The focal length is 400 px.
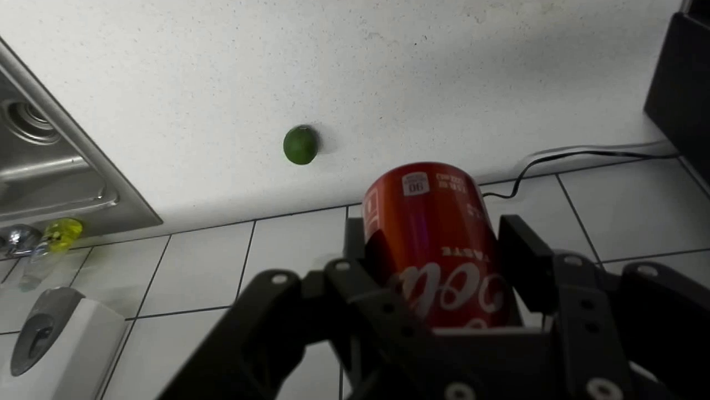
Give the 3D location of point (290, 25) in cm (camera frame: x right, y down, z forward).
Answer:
(-9.5, -23.7, 56.6)

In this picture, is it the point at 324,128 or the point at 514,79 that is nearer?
the point at 514,79

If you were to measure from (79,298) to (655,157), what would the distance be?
104.7 centimetres

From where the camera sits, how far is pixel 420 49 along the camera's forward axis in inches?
23.19

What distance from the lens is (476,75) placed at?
2.032 feet

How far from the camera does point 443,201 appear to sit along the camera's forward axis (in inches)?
6.09

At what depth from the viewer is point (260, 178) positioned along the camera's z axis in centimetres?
77.6

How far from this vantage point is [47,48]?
1.940 ft

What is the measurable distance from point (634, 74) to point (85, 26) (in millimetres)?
806

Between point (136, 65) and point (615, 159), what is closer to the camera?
point (136, 65)

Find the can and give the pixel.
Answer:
(429,221)

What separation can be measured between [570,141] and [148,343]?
0.821 m

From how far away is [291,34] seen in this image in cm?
57.5

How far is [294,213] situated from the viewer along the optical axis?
848 millimetres

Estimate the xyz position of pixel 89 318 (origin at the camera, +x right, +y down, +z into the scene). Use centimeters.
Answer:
(-44.9, 20.5, 67.5)

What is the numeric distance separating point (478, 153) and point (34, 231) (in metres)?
0.944

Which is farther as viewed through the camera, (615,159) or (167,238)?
(167,238)

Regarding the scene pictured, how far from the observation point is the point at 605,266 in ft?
2.041
